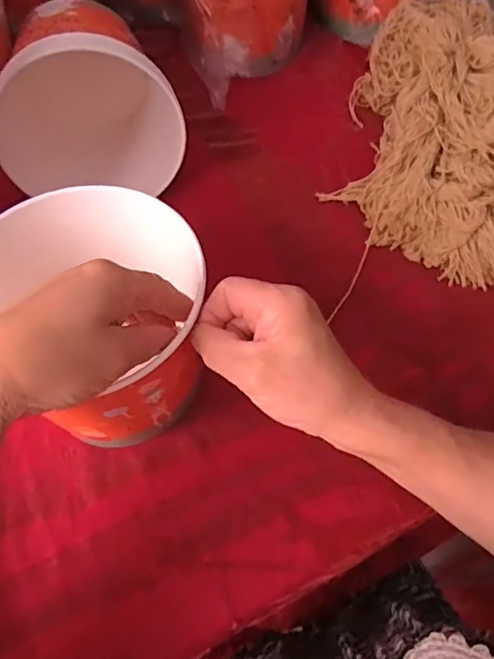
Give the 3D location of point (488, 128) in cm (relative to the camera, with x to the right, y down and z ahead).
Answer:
(23.2, -19.3, 49.1)

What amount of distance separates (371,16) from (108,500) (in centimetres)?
62.6

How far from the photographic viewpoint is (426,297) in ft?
1.551

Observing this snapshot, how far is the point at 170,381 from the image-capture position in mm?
349

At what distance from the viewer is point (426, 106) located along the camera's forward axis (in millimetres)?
504

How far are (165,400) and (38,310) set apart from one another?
0.479ft

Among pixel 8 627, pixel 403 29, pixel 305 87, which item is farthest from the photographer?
pixel 305 87

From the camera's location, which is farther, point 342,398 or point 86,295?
point 342,398

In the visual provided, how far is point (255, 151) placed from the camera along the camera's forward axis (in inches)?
22.91

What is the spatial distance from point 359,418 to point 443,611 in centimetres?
38.0

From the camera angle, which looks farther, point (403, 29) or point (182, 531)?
point (403, 29)

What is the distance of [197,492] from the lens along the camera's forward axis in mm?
391

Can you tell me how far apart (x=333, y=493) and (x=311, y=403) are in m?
0.126

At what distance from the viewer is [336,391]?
287mm

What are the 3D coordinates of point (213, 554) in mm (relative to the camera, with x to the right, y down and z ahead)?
(-23, 160, 373)

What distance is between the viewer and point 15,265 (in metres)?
0.374

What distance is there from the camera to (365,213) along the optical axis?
0.521 m

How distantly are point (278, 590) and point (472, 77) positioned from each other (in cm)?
49.2

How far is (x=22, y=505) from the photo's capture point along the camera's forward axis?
396 mm

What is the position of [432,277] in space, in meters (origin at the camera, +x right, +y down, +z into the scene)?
(0.175, -0.049, 0.484)

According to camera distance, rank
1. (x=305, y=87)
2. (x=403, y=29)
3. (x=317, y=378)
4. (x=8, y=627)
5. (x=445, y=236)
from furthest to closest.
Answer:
(x=305, y=87), (x=403, y=29), (x=445, y=236), (x=8, y=627), (x=317, y=378)

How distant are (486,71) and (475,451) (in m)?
0.395

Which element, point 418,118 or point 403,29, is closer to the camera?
point 418,118
